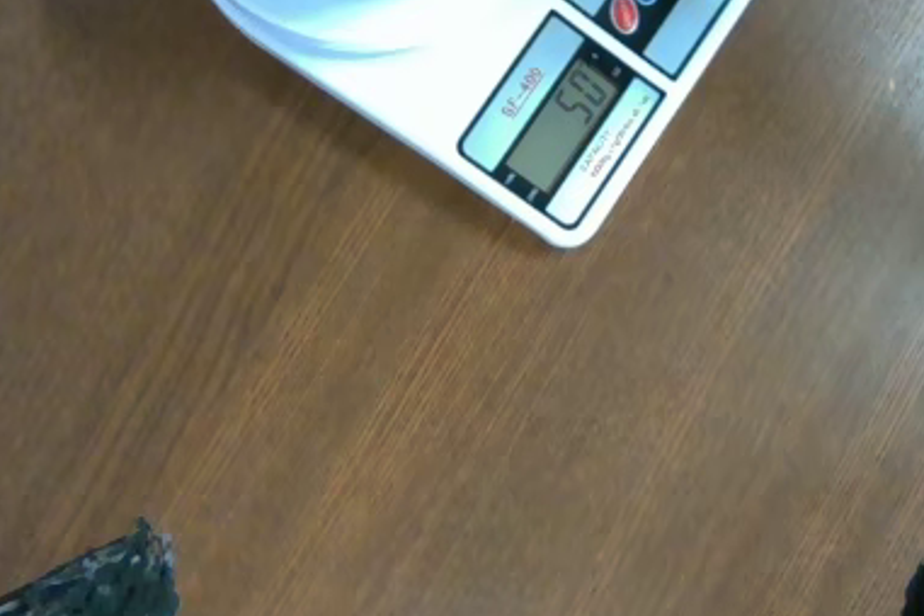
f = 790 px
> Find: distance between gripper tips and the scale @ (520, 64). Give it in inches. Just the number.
9.7
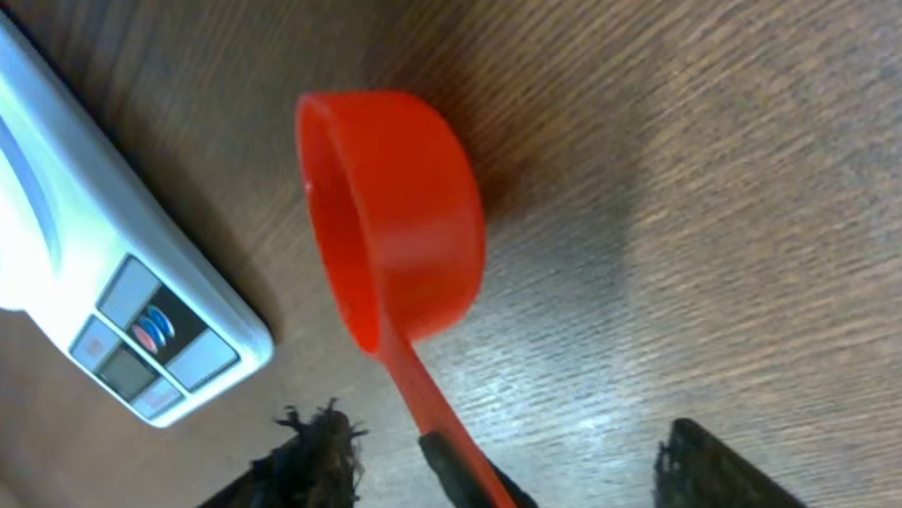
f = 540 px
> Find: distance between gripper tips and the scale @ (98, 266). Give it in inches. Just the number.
8.2
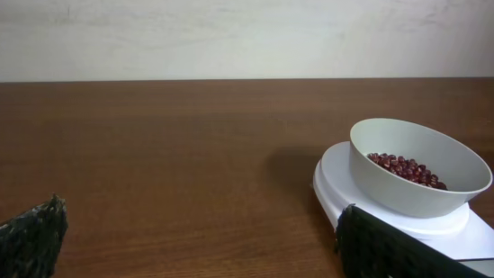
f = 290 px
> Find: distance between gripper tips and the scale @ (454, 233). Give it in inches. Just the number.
12.3
